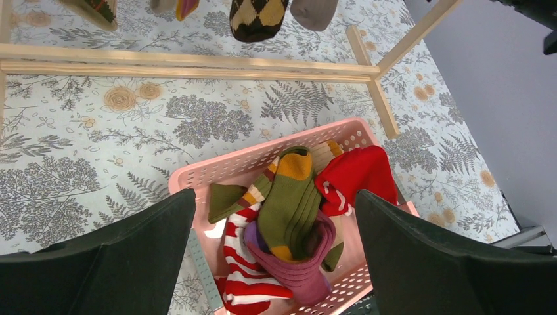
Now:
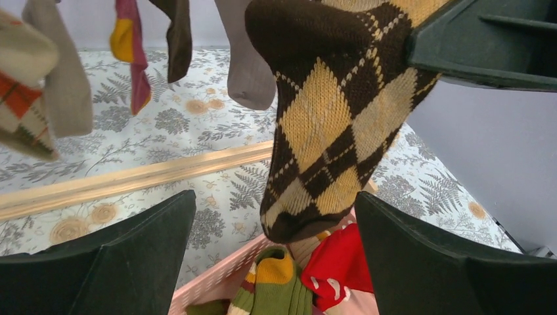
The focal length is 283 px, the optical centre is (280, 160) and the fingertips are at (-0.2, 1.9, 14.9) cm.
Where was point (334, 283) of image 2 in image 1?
[341, 196]
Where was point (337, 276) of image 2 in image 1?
[345, 191]
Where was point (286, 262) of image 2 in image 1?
[307, 159]
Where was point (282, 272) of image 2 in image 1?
[302, 168]
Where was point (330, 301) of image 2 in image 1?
[334, 210]
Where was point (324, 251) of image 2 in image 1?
[341, 162]
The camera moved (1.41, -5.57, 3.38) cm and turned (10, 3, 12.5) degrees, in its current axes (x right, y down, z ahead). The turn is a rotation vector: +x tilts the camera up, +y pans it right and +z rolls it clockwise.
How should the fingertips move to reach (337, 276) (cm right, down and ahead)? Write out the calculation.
Match in image 1: (345, 191)
Lens distortion: small
Without the rotation = (345, 191) rotated by (-10, -3, -12.5) degrees = (342, 228)
Disparity in y = 228 − 276 = -48 px
Pixels from centre = 228 − 160 = 68 px
Depth = (focal length × move down − pixels from centre × move ahead) / disparity = (283 × (-5.57) − 68 × 3.38) / (-48) = (-1576.31 − 229.84) / (-48) = -1806.15 / (-48) = 37.6 cm
Right of the camera ≈ 7.7 cm
Down from the camera ≈ 15.6 cm
From the fingertips = (right, down, depth) − fingertips = (7.7, 15.6, 37.6) − (-0.2, 1.9, 14.9) = (7.9, 13.7, 22.7) cm
Between the fingers? no
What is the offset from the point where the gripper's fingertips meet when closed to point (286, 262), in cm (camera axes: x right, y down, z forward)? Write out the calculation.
Match in image 1: (307, 159)
Lens distortion: small
Without the rotation = (307, 159) rotated by (-10, -3, -12.5) degrees = (297, 204)
Disparity in y = 204 − 262 = -58 px
Pixels from centre = 204 − 160 = 44 px
Depth = (focal length × move down − pixels from centre × move ahead) / disparity = (283 × (-5.57) − 44 × 3.38) / (-58) = (-1576.31 − 148.72) / (-58) = -1725.03 / (-58) = 29.7 cm
Right of the camera = (x − centre x) × depth / focal length = (286 − 280) × 29.7 / 283 = 0.6 cm
Down from the camera = (y − centre y) × depth / focal length = (262 − 160) × 29.7 / 283 = 10.7 cm
From the fingertips = (right, down, depth) − fingertips = (0.6, 10.7, 29.7) − (-0.2, 1.9, 14.9) = (0.8, 8.8, 14.8) cm
Between the fingers? no
